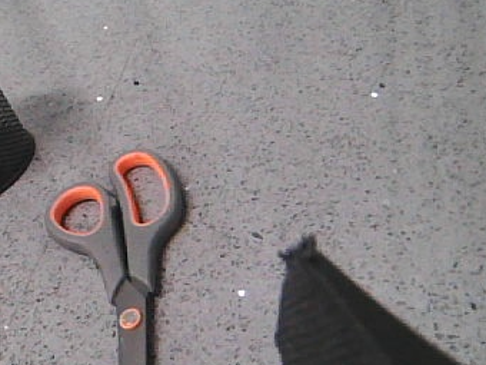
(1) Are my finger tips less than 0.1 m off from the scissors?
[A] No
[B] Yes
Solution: [A] No
